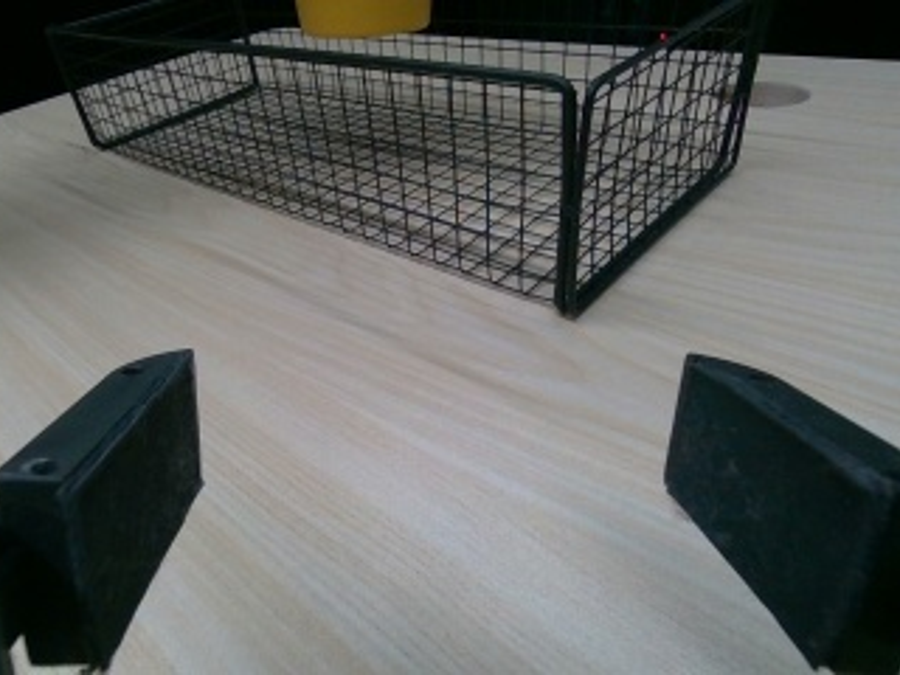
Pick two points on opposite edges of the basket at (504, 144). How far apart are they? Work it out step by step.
Physical span ~ 35.4 cm
Opposite edges: (133, 157), (735, 157)
Span in pixels = 735 - 133 = 602 px
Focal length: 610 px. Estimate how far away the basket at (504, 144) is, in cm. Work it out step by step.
Depth = focal length * physical span / span in pixels = 610 * 35.4 / 602 = 35.9 cm
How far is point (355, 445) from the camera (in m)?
0.177
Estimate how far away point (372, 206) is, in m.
0.300
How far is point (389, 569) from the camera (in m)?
0.144
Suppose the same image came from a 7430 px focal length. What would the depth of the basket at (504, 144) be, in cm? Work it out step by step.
Depth = focal length * physical span / span in pixels = 7430 * 35.4 / 602 = 436.9 cm
